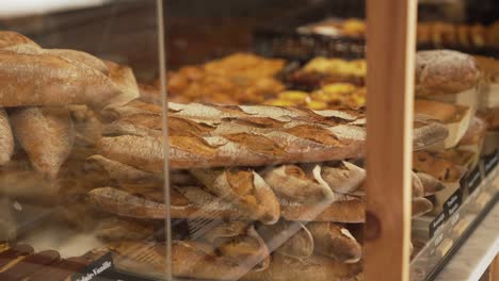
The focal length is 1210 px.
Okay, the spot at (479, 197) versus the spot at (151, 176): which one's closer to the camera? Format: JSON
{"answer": "spot at (151, 176)"}
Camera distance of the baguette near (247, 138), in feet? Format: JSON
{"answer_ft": 5.9}
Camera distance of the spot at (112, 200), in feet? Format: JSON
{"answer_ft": 5.8}
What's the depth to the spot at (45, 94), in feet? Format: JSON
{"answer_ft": 5.9}
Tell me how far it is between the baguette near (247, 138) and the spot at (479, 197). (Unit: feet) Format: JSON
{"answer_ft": 2.1}
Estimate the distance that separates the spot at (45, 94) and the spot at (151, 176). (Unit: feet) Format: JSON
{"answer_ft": 0.7}
